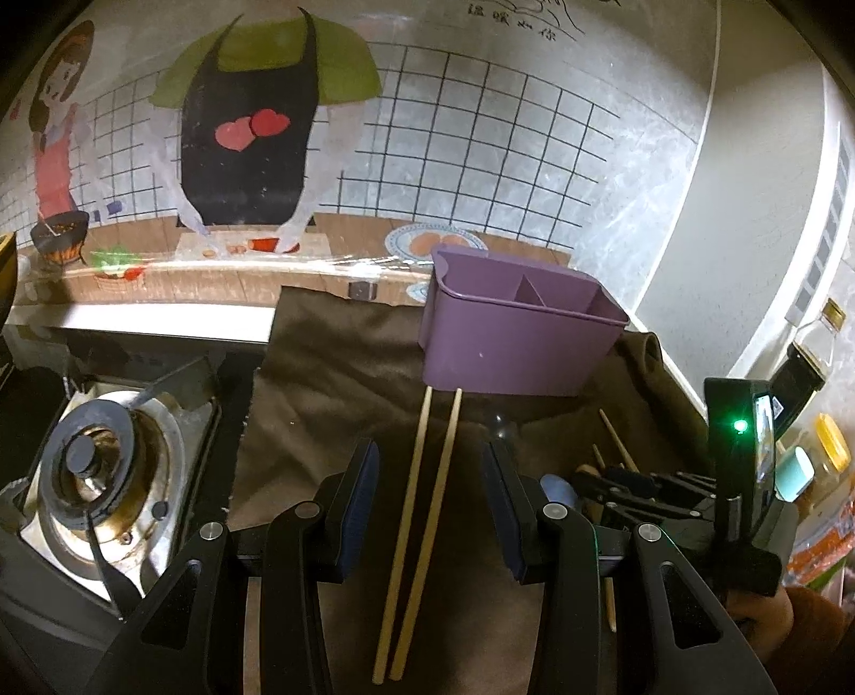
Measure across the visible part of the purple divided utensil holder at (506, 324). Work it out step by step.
True size ≈ 13.4 cm
Edge pixels: (513, 394), (534, 260)
Apparent size = √((534 - 513)² + (394 - 260)²) = 136 px
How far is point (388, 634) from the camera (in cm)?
14.1
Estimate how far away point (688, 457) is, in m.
0.273
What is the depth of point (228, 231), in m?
0.308
